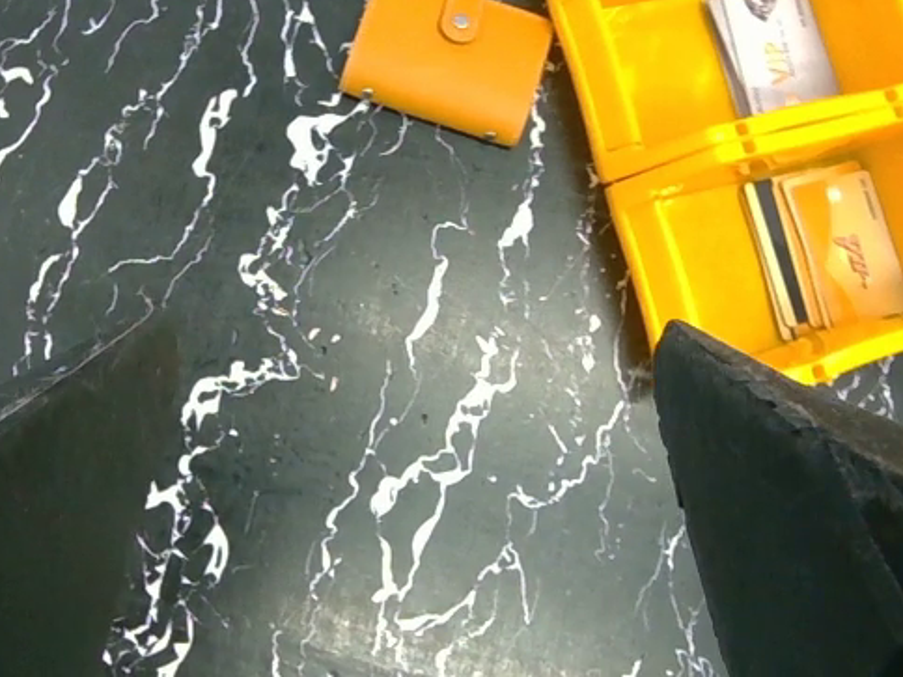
Measured at the fingertips, my distance to the card holder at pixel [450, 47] is 12.7 inches.
